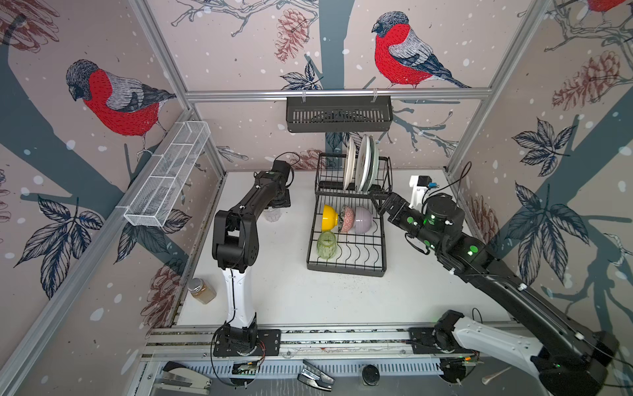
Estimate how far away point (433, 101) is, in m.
1.005
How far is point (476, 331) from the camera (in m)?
0.586
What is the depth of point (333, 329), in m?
0.778
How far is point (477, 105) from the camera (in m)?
0.996
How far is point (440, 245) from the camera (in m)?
0.527
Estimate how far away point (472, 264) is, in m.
0.465
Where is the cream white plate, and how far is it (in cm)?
(349, 163), 75.8 cm
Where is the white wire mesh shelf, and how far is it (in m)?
(170, 170), 0.808 m
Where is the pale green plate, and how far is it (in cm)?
(374, 152), 75.4 cm
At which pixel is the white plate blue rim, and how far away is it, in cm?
(364, 165), 74.6 cm
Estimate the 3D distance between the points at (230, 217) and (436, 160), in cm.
103.8
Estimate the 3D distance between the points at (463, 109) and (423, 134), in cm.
18.3
